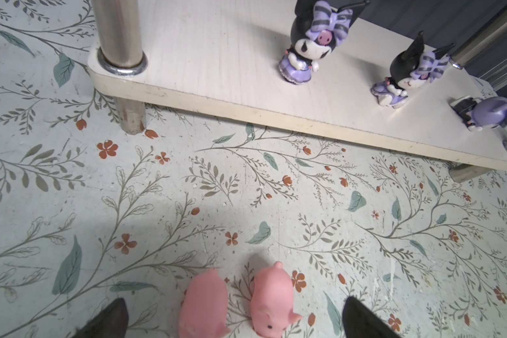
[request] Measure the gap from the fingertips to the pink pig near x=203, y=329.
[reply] 5.5cm
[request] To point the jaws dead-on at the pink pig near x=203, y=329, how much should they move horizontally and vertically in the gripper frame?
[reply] left 1.8cm, down 4.7cm
